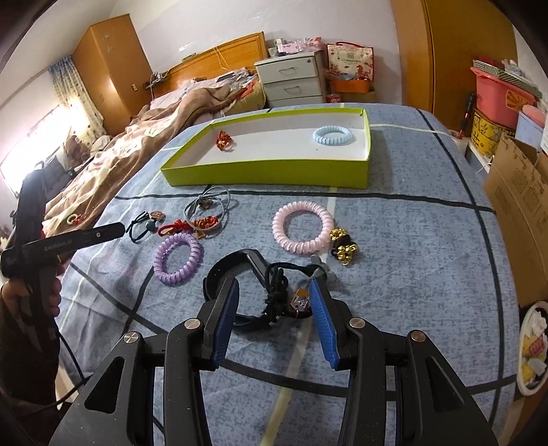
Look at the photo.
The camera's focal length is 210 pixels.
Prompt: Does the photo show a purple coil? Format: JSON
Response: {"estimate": true}

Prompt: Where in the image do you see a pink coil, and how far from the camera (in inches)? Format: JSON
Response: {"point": [303, 231], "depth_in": 6.8}

